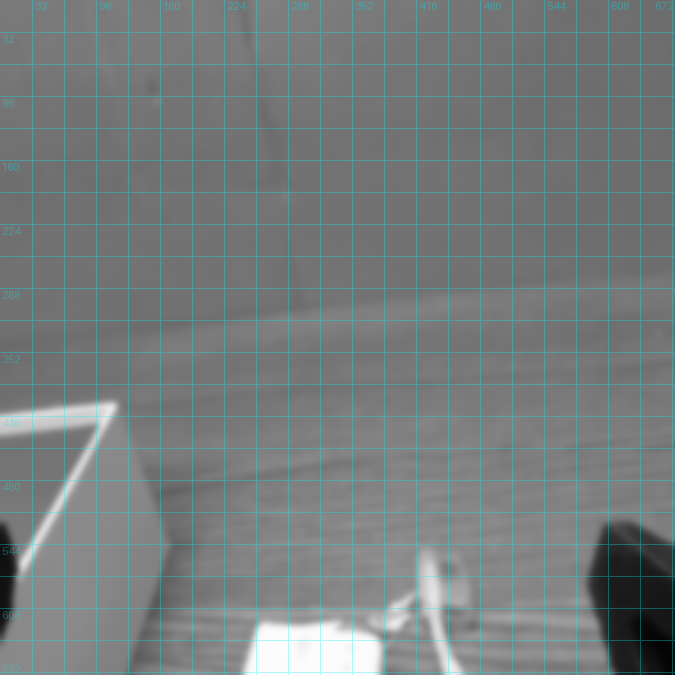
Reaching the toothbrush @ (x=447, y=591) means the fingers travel 3 inches to the right, 6 inches down and 5 inches forward.
